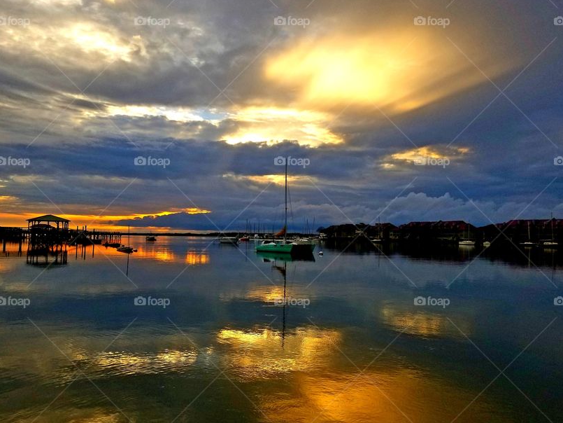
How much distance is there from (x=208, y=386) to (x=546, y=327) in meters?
20.4

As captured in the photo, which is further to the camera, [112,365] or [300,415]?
[112,365]

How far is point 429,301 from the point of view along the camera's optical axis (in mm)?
30600

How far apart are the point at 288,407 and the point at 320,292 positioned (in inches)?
871

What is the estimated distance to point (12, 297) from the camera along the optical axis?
28.3 meters

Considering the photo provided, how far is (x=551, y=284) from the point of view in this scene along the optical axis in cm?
4140

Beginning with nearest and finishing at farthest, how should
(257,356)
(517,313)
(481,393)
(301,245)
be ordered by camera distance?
(481,393)
(257,356)
(517,313)
(301,245)

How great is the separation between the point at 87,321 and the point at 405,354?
16.5 meters

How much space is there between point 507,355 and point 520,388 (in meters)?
4.07

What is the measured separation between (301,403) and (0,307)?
21.3m

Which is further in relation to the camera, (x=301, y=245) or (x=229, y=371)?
(x=301, y=245)

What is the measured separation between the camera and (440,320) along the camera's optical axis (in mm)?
24585

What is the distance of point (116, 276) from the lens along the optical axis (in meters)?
42.3

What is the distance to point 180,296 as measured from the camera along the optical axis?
31.3 meters

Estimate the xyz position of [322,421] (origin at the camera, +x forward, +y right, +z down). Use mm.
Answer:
(11586, 1117, 5805)

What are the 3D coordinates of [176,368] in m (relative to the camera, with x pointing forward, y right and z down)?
(15.36, -3.87, 5.80)

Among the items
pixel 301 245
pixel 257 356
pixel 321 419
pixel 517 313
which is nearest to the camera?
pixel 321 419

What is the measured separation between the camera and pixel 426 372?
15.6 m

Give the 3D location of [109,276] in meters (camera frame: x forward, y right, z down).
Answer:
(42.25, -17.53, 6.64)

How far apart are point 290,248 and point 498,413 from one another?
63260 mm

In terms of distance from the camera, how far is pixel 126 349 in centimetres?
1787

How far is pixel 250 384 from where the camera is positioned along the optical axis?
14045mm

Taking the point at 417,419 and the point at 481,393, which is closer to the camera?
the point at 417,419
